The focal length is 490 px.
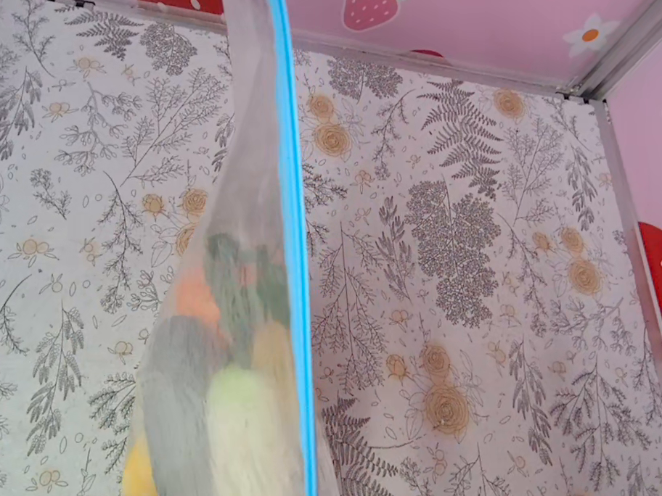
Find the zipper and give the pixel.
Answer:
(288,145)

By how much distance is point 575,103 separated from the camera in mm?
643

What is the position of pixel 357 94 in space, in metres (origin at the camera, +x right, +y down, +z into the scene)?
(0.029, -0.163, 0.564)

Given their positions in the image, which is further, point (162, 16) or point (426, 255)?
point (162, 16)

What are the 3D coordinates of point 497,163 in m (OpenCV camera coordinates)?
(0.190, -0.090, 0.571)

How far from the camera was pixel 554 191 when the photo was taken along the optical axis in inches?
22.61

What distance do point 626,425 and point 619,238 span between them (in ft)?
0.652

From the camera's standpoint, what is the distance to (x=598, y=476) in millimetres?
447

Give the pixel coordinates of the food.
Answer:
(229,424)

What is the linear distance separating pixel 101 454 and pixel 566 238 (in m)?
0.500

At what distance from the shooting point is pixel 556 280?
20.65 inches

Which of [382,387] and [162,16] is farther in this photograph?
[162,16]

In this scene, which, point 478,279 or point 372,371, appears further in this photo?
point 478,279

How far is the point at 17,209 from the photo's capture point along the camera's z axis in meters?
0.420

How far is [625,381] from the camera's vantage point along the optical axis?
1.624 ft

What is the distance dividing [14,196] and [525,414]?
0.498 m

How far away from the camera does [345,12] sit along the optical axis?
611 mm

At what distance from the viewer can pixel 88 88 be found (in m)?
0.485

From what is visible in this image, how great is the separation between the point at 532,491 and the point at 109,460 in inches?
13.97
